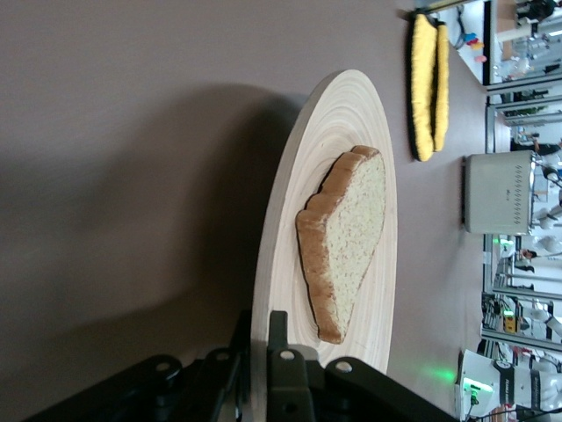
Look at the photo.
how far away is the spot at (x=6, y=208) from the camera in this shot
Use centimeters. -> The depth is 12.4 cm.
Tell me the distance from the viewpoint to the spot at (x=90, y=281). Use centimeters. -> I'd estimate 14.9 cm.
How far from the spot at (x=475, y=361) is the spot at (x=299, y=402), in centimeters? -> I get 124.4 cm.
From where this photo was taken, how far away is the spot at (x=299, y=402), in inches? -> It's 3.4 in away.
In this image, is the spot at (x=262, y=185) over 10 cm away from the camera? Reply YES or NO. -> YES
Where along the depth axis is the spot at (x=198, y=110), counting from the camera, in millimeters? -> 196 mm or so.
